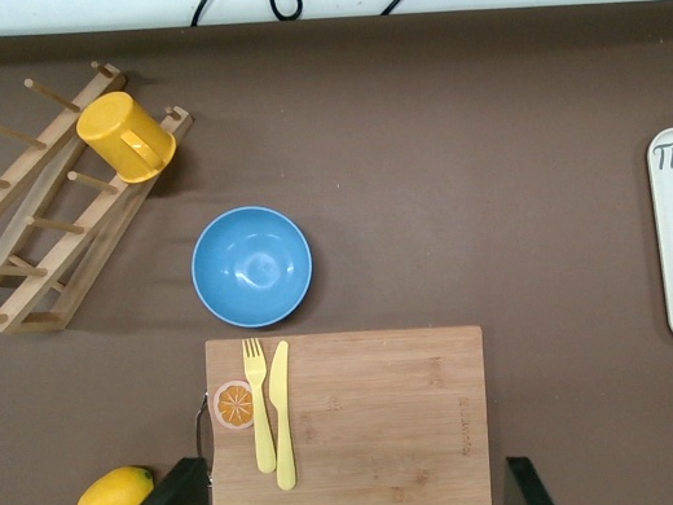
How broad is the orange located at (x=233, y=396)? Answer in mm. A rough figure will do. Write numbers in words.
forty-seven millimetres
